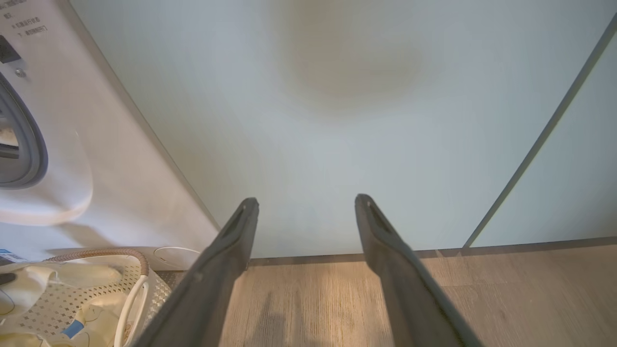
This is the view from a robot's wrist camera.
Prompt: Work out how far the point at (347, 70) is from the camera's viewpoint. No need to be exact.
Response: around 19 cm

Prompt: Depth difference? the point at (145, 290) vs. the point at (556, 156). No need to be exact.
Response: around 11 cm

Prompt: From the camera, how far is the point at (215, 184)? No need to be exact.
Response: around 29 cm

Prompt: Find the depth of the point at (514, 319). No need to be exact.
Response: around 39 cm

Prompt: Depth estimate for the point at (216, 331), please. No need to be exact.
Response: around 6 cm

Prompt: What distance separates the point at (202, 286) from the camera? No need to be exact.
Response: around 6 cm

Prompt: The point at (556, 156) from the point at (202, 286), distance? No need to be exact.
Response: around 38 cm

